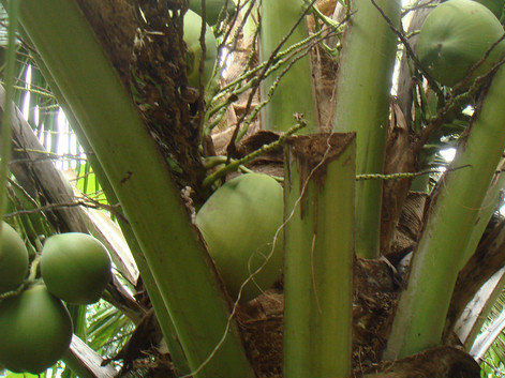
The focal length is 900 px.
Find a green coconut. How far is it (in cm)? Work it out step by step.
Pixel: (244, 232)
Edge pixels: (243, 175), (247, 300)
Size in pixels = sqrt((247 - 243)^2 + (300 - 175)^2) = 125 px
True size ≈ 23.2 cm
Distance from the camera = focal length * true size / size in pixels = 900 * 23.2 / 125 = 167.0 cm
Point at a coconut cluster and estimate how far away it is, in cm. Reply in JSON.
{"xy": [486, 44], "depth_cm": 185.1}
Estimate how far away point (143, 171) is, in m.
1.527
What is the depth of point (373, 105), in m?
1.997
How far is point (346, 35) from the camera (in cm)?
206.0
